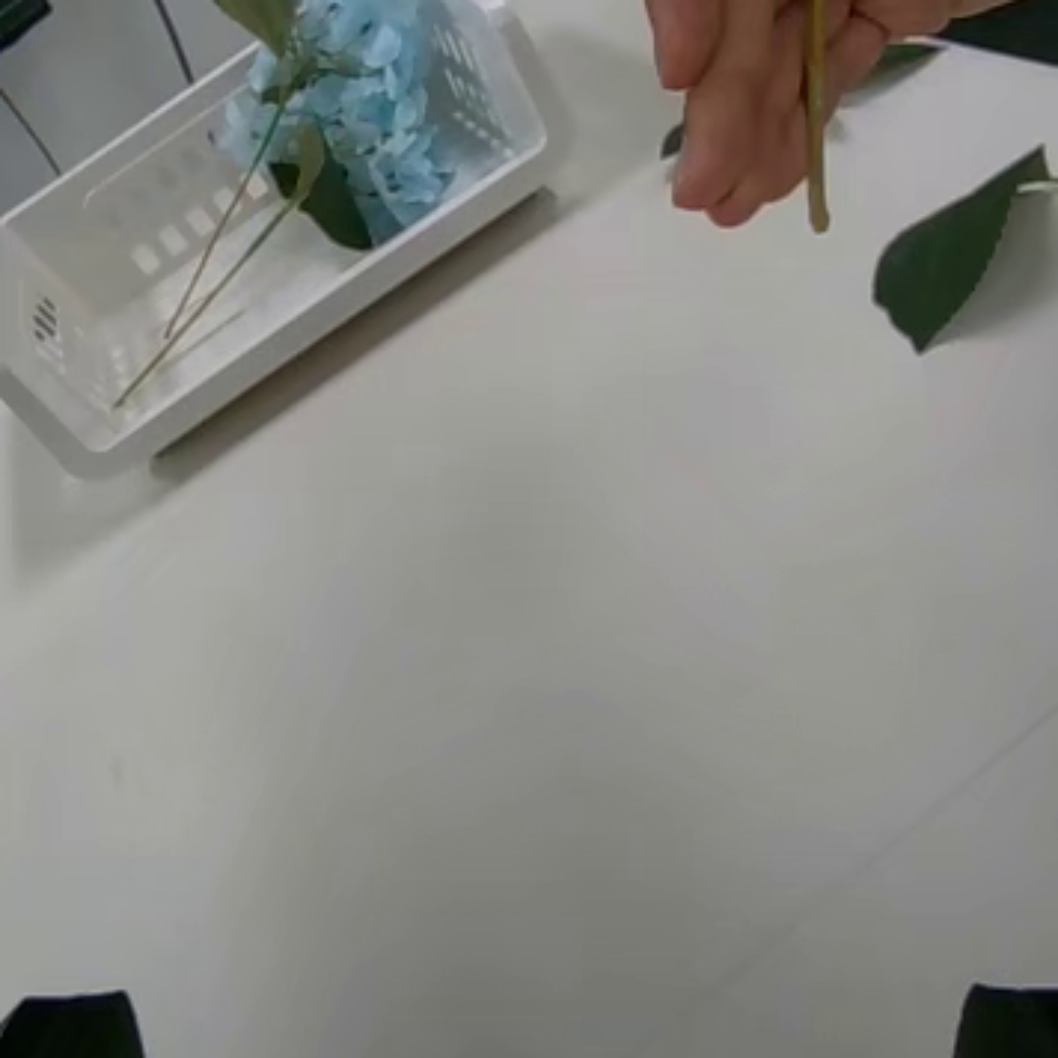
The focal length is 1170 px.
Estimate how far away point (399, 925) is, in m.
0.41
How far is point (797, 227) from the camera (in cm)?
58.2
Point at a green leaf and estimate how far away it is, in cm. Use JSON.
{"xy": [934, 271], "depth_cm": 49.2}
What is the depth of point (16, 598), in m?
0.69
